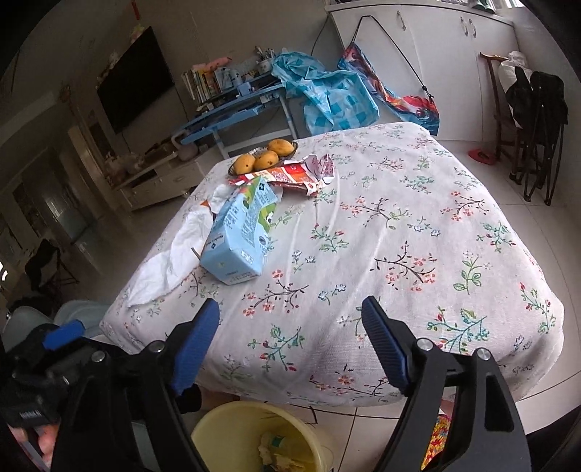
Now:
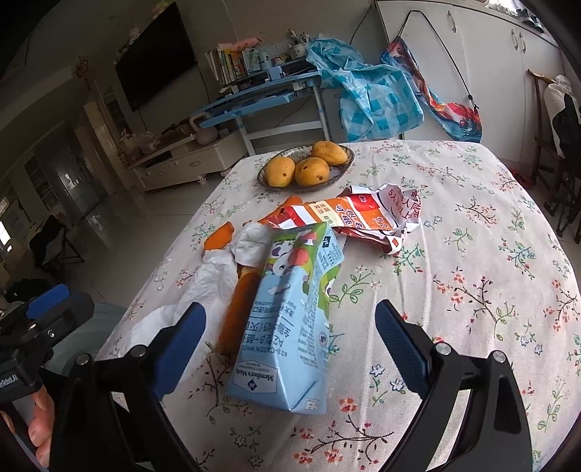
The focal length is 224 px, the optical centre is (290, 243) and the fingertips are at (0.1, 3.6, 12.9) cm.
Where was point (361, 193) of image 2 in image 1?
[291, 163]
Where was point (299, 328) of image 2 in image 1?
[242, 224]
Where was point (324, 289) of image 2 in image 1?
[265, 217]
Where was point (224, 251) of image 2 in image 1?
[204, 206]
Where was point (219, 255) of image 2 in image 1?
[201, 209]
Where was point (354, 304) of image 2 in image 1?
[285, 225]
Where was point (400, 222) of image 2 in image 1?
[319, 177]
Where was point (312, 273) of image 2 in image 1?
[252, 201]
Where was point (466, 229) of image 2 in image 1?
[373, 175]
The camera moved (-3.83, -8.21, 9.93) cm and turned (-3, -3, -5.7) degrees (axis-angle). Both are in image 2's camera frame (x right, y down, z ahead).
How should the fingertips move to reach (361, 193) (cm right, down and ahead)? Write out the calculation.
In image 1: (291, 163)
Lens distortion: too large to triangulate
Depth by eye ≈ 21.0 cm
Right of the camera ≈ 7.0 cm
Down from the camera ≈ -5.0 cm
Offset = (right, down, depth) - fingertips = (7.0, -5.0, 21.0) - (0.1, 3.6, 12.9) = (6.9, -8.6, 8.1) cm
If I closed now, would that point be between the fingertips? no
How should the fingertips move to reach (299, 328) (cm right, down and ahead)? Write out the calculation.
In image 1: (242, 224)
Lens distortion: small
Without the rotation = (242, 224) rotated by (3, 3, 5.7) degrees = (257, 208)
Parallax in y = 208 - 328 = -120 px
Pixels from centre = 208 - 243 = -35 px
Depth = (focal length * move down - pixels from centre * move ahead) / parallax = (224 * (-8.21) - (-35) * 9.93) / (-120) = (-1839.04 - (-347.55)) / (-120) = -1491.49 / (-120) = 12.4 cm
Right of the camera ≈ 0.5 cm
Down from the camera ≈ 4.9 cm
Offset = (right, down, depth) - fingertips = (0.5, 4.9, 12.4) - (0.1, 3.6, 12.9) = (0.4, 1.3, -0.5) cm
If I closed now, would that point be between the fingertips? maybe
